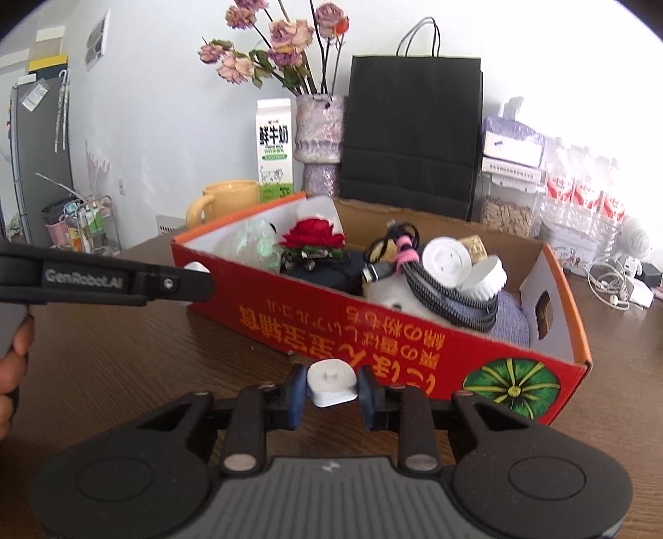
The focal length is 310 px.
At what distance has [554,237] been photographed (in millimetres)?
394

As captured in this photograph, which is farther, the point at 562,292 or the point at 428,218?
the point at 428,218

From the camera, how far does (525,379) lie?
0.139 metres

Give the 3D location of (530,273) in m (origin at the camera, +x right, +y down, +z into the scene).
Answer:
(0.230, -0.030, 0.304)

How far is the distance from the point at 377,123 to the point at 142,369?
1.721 feet

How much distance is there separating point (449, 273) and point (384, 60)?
46.8 cm

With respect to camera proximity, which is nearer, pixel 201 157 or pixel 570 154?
pixel 570 154

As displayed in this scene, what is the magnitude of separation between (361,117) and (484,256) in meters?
0.411

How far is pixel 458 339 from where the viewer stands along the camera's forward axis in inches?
5.87

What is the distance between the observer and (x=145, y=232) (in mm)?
1272

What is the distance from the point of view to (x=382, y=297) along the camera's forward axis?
213mm

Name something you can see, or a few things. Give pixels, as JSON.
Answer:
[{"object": "coiled black cable", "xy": [436, 294]}]

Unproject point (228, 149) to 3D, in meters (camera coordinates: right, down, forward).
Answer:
(-0.313, -0.451, 0.815)

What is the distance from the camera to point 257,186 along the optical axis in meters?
0.447

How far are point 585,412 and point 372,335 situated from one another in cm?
19.0

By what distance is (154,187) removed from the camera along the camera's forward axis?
3.583 feet

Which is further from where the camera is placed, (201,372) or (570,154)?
(570,154)

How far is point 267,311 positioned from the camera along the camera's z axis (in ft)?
0.701
